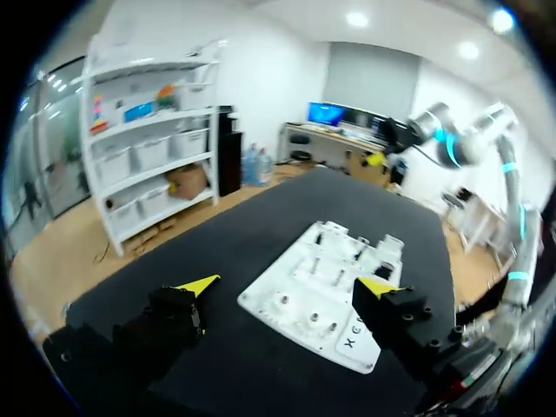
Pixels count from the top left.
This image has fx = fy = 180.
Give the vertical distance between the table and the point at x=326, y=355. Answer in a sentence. Relative to the table, the height of the point at x=326, y=355 is 0.000 metres.
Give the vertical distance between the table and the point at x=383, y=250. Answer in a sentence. Relative to the table, the height of the point at x=383, y=250 is 0.030 metres.
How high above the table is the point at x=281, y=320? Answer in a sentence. Relative to the table, the height of the point at x=281, y=320 is 0.019 metres.
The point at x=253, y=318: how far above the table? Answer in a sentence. Measured up from the table, the point at x=253, y=318 is at 0.000 metres.
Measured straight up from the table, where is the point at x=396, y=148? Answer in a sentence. Measured up from the table, the point at x=396, y=148 is at 0.246 metres.
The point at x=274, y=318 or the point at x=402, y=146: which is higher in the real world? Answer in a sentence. The one that's higher is the point at x=402, y=146.
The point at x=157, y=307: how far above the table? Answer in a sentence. The point at x=157, y=307 is 0.205 metres above the table.
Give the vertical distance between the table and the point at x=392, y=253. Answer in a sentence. Measured up from the table, the point at x=392, y=253 is at 0.035 metres.
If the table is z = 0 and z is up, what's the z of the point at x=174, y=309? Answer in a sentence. Measured up from the table, the point at x=174, y=309 is at 0.206 metres.
